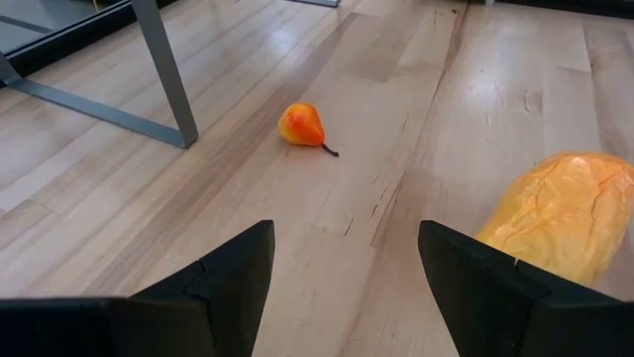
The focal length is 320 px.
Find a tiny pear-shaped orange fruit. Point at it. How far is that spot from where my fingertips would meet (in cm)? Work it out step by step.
Where the fingertips would meet: at (349, 237), depth ≈ 11.0 cm
Tiny pear-shaped orange fruit: at (300, 128), depth ≈ 23.7 cm
Ahead = object depth − fingertip depth = 23.7 − 11.0 = 12.7 cm
Right of the fingertips ≈ -2.4 cm
Down from the fingertips ≈ -5.8 cm
Total distance = √(ahead² + right² + down²) = √(12.7² + (-2.4)² + (-5.8)²) = 14.2 cm
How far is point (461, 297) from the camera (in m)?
0.081
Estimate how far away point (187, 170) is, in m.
0.237
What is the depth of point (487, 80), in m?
0.315
